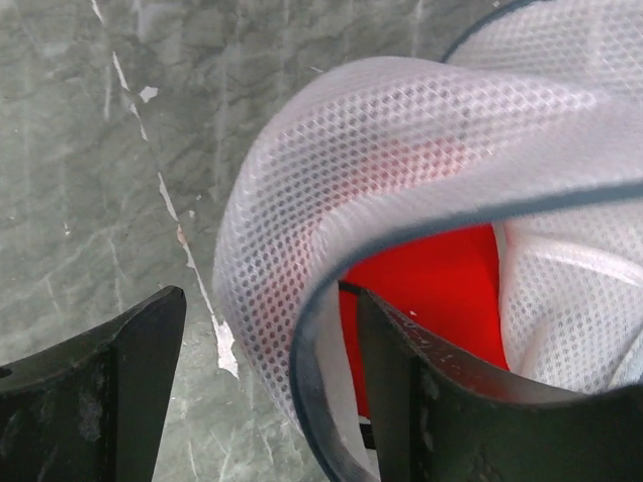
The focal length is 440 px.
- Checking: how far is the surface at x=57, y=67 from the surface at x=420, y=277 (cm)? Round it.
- Best guess: 20 cm.
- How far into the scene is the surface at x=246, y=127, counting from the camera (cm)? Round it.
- Around 22 cm.
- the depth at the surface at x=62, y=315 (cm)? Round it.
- It's roughly 20 cm from the lens.
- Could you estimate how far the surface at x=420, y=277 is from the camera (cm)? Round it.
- Somewhere near 22 cm.
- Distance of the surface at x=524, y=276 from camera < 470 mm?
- yes
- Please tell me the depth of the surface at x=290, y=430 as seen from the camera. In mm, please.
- Approximately 249 mm.
